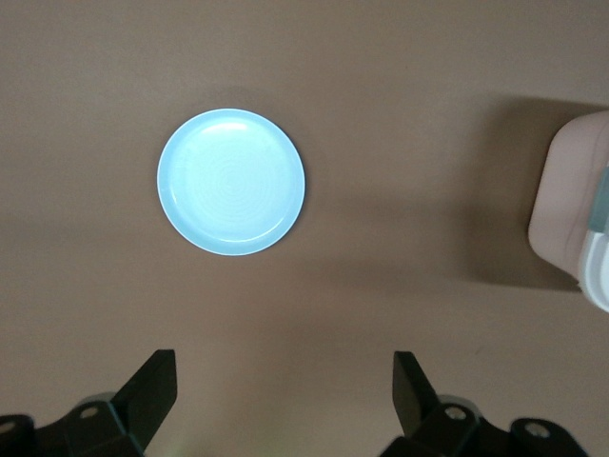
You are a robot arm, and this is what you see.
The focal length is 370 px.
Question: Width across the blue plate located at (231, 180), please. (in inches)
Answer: It's about 7 inches across.

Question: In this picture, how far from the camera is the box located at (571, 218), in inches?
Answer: I'd say 16 inches.

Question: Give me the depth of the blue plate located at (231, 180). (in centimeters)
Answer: Estimated at 48 centimeters.

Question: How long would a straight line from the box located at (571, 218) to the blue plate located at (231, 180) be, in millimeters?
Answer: Just about 404 millimeters.

